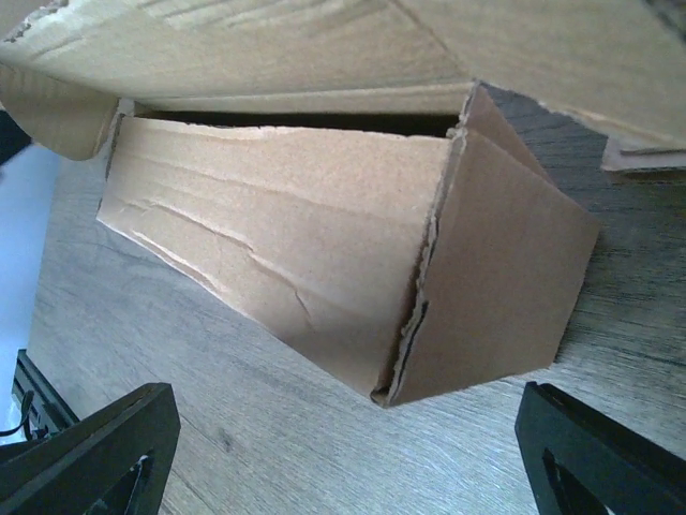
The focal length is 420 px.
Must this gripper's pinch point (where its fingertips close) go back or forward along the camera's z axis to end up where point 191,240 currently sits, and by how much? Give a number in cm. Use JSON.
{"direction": "forward", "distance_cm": 3.1}

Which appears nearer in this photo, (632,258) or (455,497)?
(632,258)

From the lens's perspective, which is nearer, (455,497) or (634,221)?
(634,221)

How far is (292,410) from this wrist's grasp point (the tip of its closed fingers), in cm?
14.1

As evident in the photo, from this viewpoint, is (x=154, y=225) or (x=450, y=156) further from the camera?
(x=154, y=225)

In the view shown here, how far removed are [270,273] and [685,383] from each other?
0.120m

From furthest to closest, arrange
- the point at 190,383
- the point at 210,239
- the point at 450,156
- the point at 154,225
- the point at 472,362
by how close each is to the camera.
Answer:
1. the point at 190,383
2. the point at 154,225
3. the point at 210,239
4. the point at 472,362
5. the point at 450,156

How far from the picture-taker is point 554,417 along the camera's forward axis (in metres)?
0.083

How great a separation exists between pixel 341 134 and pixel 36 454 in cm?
7.3

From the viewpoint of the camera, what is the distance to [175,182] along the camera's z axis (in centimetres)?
14.1

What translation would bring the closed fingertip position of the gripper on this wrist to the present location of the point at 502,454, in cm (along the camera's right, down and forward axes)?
(5.6, 3.6, 5.4)

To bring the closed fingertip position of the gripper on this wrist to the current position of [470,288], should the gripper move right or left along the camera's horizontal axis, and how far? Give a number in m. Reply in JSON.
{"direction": "right", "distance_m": 0.022}

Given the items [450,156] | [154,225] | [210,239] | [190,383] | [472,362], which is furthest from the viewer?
[190,383]

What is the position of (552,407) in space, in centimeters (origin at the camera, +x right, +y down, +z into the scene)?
(4.3, 3.0, 8.4)

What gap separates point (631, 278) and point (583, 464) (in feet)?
0.254

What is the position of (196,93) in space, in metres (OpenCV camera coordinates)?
(-0.045, -0.051, 0.130)

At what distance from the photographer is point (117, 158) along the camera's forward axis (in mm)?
187

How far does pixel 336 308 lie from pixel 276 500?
195 mm

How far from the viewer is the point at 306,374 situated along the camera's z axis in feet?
0.724

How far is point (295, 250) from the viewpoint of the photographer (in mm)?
87

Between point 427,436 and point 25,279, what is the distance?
717 millimetres

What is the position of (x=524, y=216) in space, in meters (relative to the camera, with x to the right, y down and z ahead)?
(0.038, -0.009, 0.087)

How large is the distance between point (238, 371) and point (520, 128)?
20.6cm

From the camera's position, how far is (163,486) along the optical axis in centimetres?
9.4

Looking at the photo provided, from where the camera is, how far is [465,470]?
0.157 meters

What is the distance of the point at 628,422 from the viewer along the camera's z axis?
125mm

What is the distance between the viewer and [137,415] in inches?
3.22
